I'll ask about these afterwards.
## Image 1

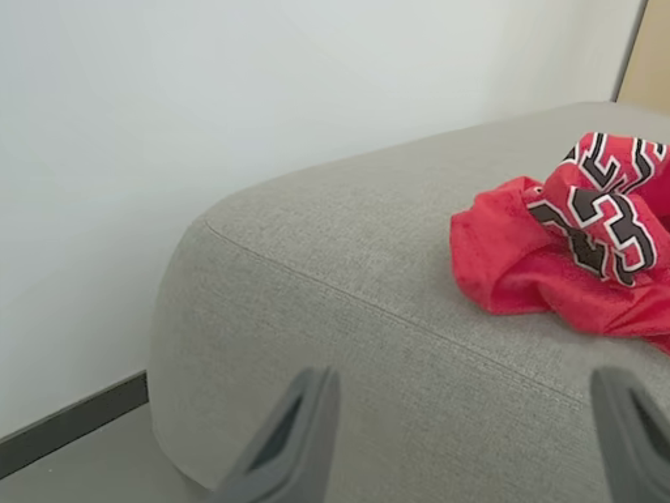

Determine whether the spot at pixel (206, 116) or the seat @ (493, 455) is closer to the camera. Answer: seat @ (493, 455)
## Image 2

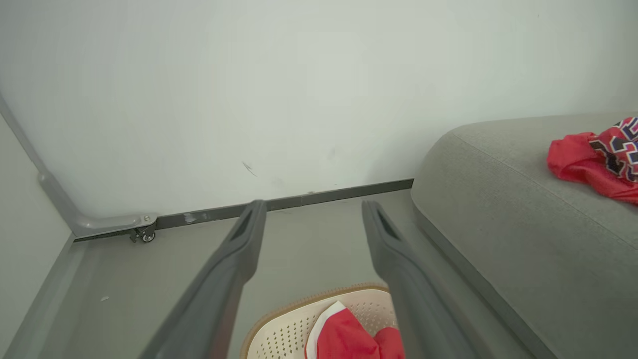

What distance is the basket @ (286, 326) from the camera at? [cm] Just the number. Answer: 44.9
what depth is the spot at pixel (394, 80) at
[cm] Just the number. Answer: 72.1
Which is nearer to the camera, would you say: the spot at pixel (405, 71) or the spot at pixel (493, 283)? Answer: spot at pixel (493, 283)
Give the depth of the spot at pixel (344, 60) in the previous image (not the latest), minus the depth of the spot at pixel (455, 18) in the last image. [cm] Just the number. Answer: 28.8
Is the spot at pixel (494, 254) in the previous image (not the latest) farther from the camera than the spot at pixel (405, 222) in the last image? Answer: No
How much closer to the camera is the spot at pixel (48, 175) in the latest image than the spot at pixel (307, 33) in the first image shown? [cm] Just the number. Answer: 28.4
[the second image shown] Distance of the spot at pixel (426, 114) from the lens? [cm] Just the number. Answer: 82.4
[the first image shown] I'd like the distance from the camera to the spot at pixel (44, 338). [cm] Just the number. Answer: 73.8
